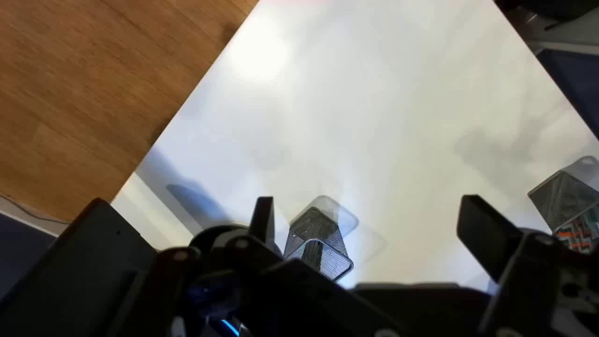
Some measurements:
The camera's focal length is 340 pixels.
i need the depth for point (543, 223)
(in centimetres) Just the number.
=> 64.3
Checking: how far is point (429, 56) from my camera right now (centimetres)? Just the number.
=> 49.5
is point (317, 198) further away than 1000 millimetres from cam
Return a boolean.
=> false
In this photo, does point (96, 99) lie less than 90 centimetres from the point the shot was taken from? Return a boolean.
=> false
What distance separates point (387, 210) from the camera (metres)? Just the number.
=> 0.630
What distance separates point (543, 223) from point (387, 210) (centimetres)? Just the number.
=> 29.6
